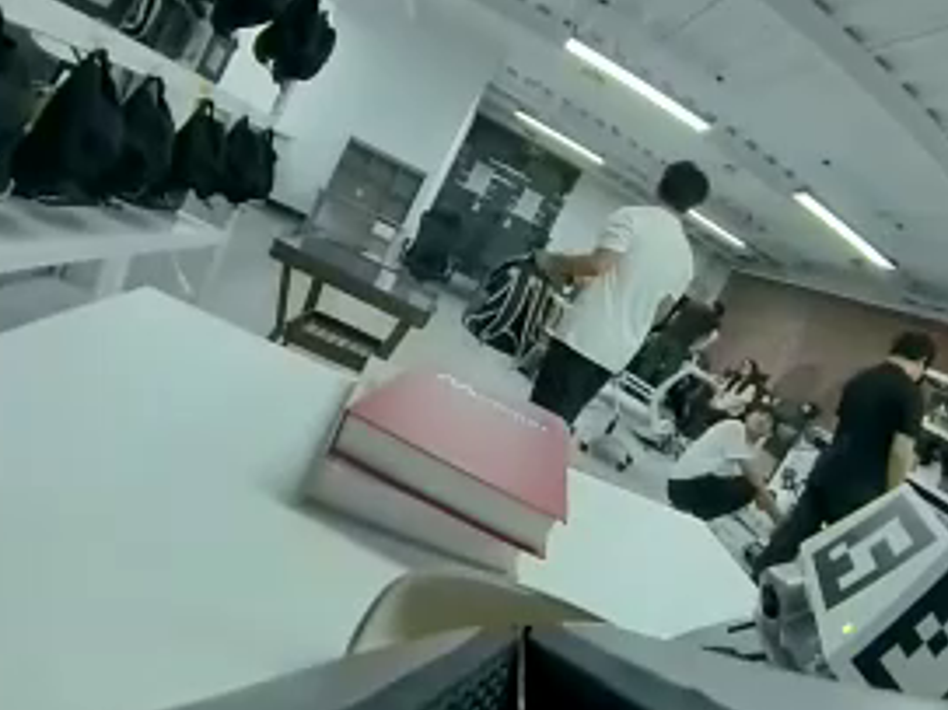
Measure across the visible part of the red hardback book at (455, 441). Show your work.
Actual size ≈ 16.7 cm
Edge pixels: (365, 396), (565, 496)
Size in the image = √((565 − 365)² + (496 − 396)²) = 224 px
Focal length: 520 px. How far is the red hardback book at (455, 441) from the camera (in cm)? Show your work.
Distance = focal length × actual size / size in the image = 520 × 16.7 / 224 = 38.8 cm
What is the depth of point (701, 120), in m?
3.473
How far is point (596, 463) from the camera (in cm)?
359.1
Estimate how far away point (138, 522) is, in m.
0.249
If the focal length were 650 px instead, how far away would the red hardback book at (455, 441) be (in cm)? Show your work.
Distance = focal length × actual size / size in the image = 650 × 16.7 / 224 = 48.5 cm
